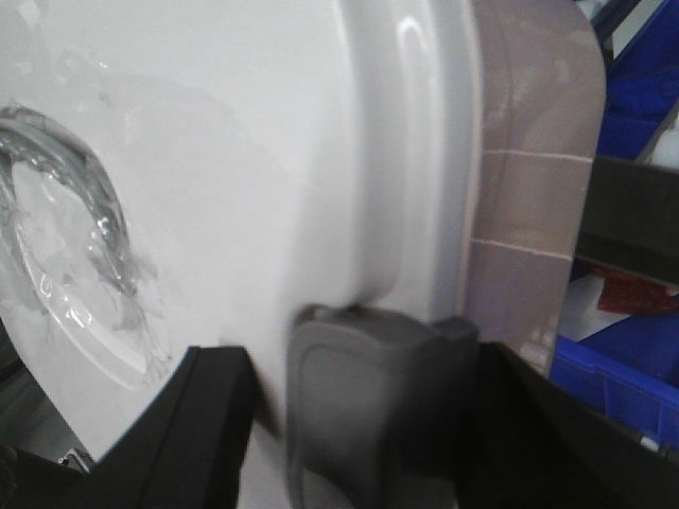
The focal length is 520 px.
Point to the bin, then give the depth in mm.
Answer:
[233, 159], 96 mm

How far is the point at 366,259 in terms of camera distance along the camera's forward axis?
3.39 inches

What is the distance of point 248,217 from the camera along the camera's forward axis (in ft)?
0.33

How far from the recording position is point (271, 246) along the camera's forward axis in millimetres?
97

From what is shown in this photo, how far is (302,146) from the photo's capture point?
8.5 centimetres

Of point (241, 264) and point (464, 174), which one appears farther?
point (241, 264)

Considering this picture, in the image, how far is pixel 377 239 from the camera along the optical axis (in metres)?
0.09

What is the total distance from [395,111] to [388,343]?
3.5cm

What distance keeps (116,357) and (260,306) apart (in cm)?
9.7

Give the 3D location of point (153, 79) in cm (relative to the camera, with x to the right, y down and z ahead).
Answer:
(-3.8, -3.2, 10.7)

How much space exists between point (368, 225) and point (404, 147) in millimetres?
13

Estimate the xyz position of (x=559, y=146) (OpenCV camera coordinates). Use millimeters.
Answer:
(40, -16, 97)

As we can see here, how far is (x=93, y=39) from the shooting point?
0.384ft

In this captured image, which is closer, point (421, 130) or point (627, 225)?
point (421, 130)

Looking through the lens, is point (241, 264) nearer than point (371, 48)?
No

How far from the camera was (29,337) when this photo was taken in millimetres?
247

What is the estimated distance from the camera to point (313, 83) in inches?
3.18

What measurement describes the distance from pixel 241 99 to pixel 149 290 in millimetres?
73
